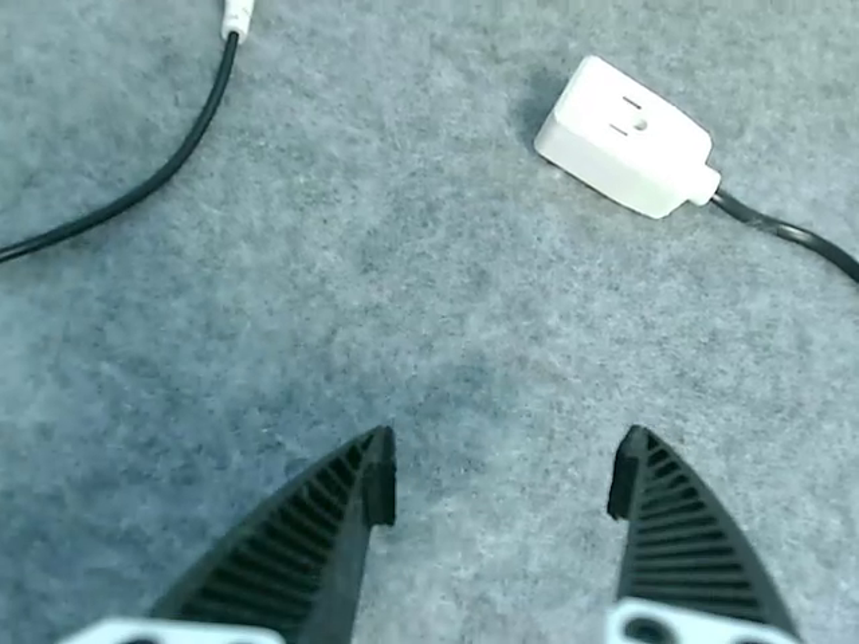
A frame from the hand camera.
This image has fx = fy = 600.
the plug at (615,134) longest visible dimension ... 0.058 meters
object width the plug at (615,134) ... 0.034 meters
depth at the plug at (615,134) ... 0.188 meters
